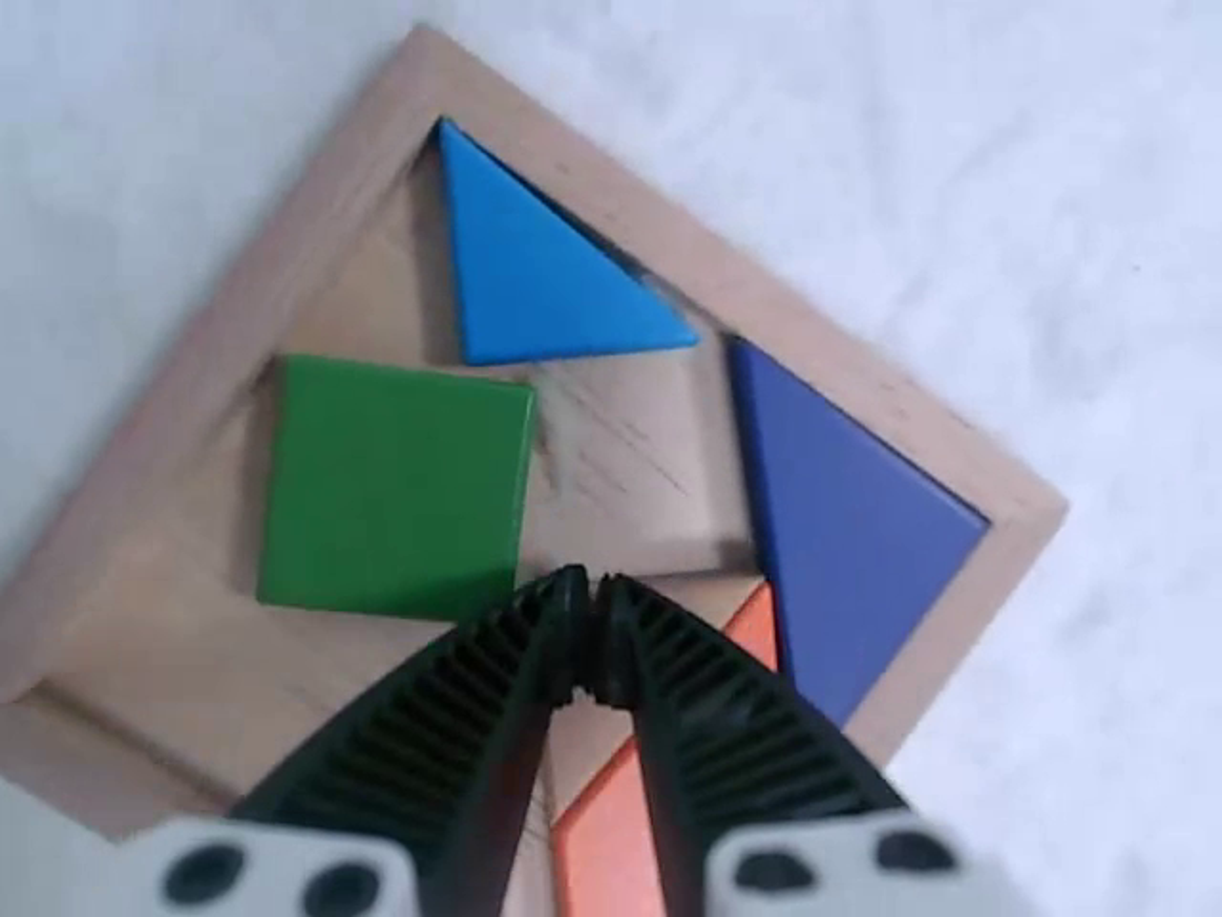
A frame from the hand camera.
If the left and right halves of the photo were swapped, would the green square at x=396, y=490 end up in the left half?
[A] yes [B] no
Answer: [B] no
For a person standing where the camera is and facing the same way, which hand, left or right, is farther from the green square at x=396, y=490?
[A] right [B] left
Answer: [A] right
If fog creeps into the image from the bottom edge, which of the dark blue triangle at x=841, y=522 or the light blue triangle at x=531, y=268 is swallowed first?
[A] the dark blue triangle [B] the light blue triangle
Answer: [A] the dark blue triangle
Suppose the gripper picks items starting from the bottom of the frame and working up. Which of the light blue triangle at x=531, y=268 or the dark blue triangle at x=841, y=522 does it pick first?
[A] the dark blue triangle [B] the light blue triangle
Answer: [A] the dark blue triangle
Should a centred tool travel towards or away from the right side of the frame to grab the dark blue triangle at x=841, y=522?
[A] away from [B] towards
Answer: [B] towards
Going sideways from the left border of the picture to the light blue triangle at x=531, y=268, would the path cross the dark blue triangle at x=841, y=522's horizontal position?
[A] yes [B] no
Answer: [B] no
